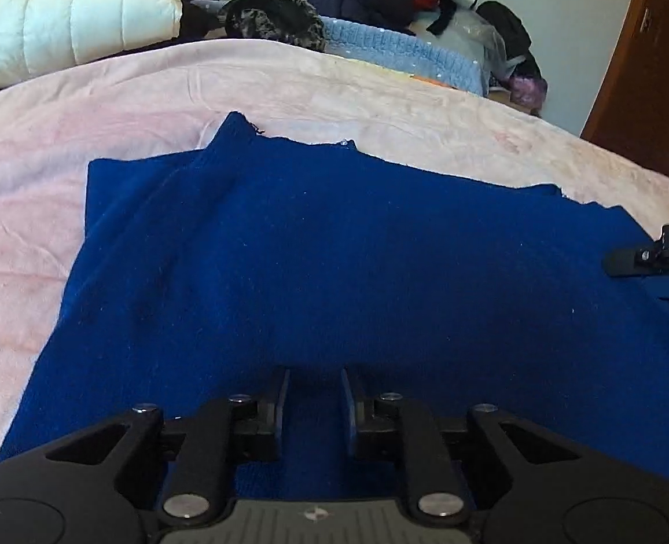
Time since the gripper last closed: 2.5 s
<question>How far away does the cream quilted jacket seen at <77, 11> sit from the point where this was shot (centimeters)?</question>
<answer>35.8 cm</answer>
<question>Let me know the depth of the point at <570, 128>. I need it in centimeters.</question>
<answer>194.0 cm</answer>
<question>Work out which of the point at <463, 448> and the point at <399, 324> is closer to the camera.</question>
<answer>the point at <463, 448></answer>
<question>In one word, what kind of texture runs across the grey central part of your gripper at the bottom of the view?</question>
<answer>Ridged</answer>
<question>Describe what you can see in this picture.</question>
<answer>A dark blue piece of fabric lies spread on a pale pink cover in front of a black gripper, with a cream padded item and assorted piled things behind it.</answer>
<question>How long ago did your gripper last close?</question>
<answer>My gripper last closed 2.5 s ago.</answer>
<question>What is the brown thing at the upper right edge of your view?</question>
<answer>It looks like part of a brown wooden door or a piece of wooden furniture.</answer>
